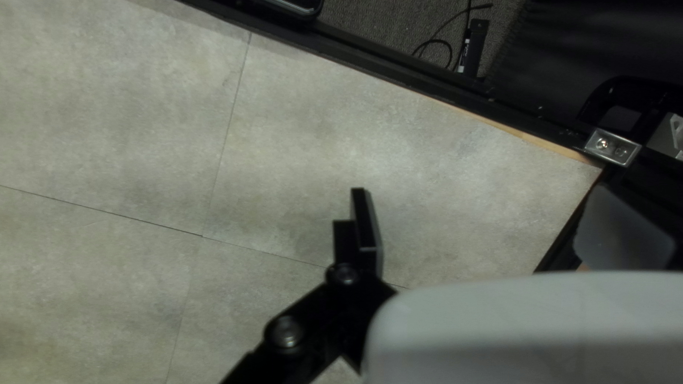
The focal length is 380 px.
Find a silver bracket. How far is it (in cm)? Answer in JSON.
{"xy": [608, 145], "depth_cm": 30.4}
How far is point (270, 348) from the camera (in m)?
0.092
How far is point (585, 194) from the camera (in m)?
0.328
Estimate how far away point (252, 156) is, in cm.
29.4
